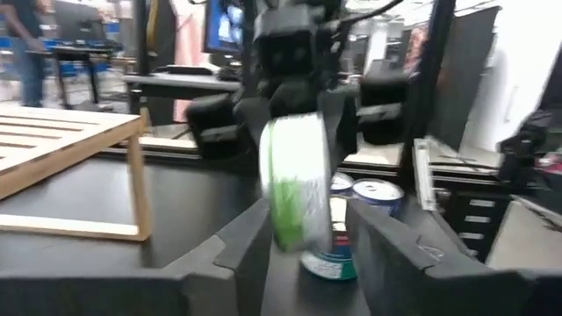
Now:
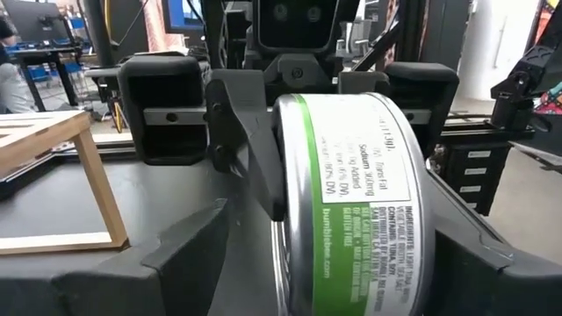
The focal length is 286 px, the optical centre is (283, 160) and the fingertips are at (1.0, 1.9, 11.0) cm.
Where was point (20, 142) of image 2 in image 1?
[93, 138]
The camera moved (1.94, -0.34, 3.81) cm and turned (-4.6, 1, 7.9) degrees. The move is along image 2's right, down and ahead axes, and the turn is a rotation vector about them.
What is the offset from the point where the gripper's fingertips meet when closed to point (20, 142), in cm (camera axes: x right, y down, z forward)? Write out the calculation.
Same point in image 1: (93, 138)
Lens distortion: small
Corrected for the turn = (93, 138) rotated by (4.6, -1, -7.9) degrees = (82, 142)
Parallax in x = 82 - 20 = 62 px
Pixels from centre = 82 - 283 = -201 px
Depth = (focal length × move right - pixels from centre × move ahead) / parallax = (286 × 1.94 - (-201) × 3.81) / 62 = (554.84 - (-765.81)) / 62 = 1320.65 / 62 = 21.3 cm
Right of the camera ≈ -19.9 cm
Down from the camera ≈ -1.4 cm
From the fingertips = (right, down, depth) - fingertips = (-19.9, -1.4, 21.3) - (1.0, 1.9, 11.0) = (-20.9, -3.3, 10.3) cm
Is that point where the fingertips would close? no
